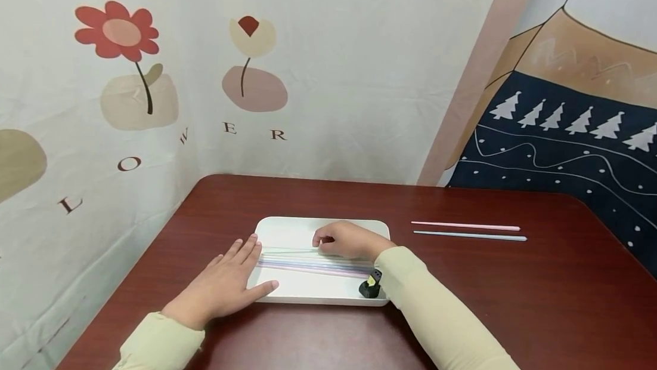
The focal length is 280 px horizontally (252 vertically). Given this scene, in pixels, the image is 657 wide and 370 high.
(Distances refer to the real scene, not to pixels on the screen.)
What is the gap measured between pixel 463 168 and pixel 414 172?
4.98 inches

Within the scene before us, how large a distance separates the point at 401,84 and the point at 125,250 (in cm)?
68.4

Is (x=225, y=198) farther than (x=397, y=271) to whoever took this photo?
Yes

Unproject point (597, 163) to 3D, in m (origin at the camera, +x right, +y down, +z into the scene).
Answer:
(0.641, -0.058, 0.643)

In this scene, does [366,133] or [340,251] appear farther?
[366,133]

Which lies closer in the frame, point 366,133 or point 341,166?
point 366,133

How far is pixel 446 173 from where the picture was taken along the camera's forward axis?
2.318ft

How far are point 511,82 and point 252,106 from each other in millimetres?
547

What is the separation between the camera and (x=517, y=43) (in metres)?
0.493

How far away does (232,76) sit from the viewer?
23.04 inches

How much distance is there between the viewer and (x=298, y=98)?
0.600 meters

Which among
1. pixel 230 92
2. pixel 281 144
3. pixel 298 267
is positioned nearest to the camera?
pixel 298 267

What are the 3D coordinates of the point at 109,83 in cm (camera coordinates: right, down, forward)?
(-35.7, -18.4, 46.5)

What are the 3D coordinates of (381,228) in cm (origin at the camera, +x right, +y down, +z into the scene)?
(10.8, 9.7, 56.9)

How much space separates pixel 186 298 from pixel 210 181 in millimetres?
408

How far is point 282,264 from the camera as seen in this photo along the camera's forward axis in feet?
1.782

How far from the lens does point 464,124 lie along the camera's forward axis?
59.4 centimetres

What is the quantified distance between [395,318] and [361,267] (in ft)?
0.361

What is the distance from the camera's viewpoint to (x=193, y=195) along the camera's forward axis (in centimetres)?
70.7

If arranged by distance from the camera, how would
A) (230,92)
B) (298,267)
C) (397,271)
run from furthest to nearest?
(230,92), (298,267), (397,271)

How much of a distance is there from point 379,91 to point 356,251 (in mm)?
358

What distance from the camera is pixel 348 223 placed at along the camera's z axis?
0.519m

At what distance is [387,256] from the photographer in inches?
17.90
